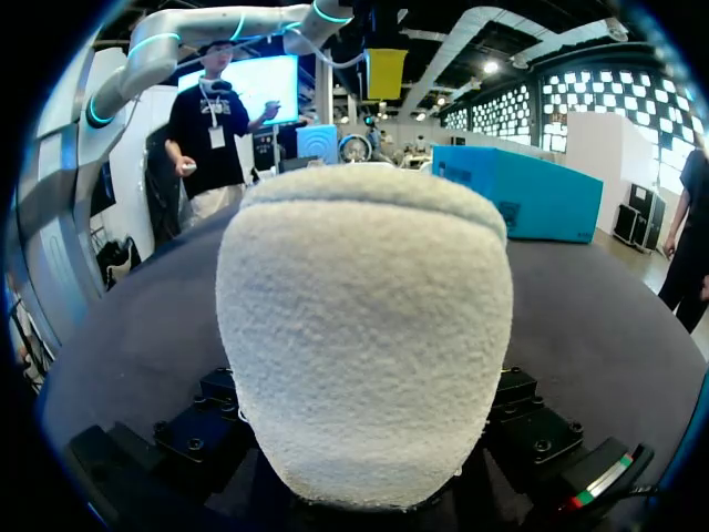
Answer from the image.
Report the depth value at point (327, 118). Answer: That's 182.5 inches.
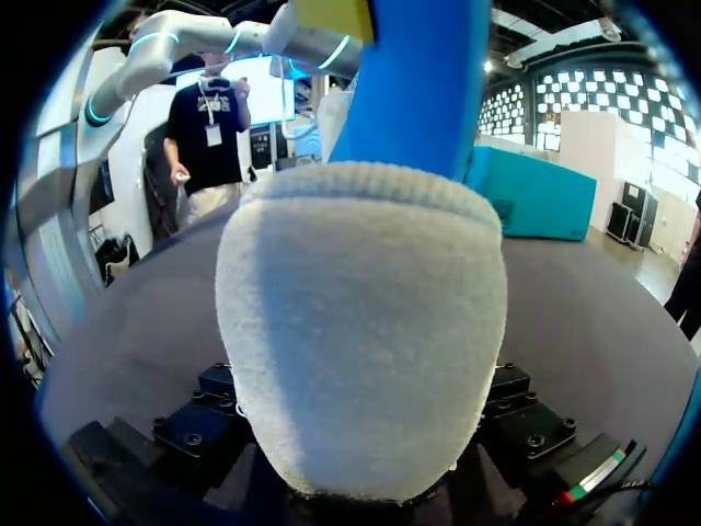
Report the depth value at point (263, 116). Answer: That's 54.9 inches.
